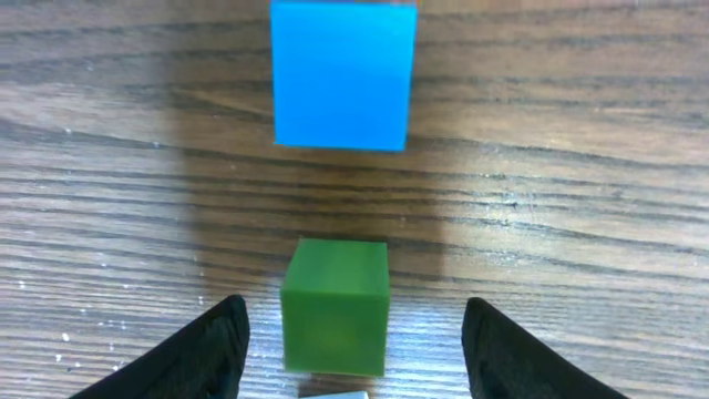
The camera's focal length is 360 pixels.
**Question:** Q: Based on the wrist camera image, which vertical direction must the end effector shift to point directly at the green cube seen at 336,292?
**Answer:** Up

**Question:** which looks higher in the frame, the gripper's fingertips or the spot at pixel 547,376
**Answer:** The gripper's fingertips

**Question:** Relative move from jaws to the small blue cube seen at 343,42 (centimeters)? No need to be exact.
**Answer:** Left by 0 cm, then up by 7 cm, then back by 0 cm

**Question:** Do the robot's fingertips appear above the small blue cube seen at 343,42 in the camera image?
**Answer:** No

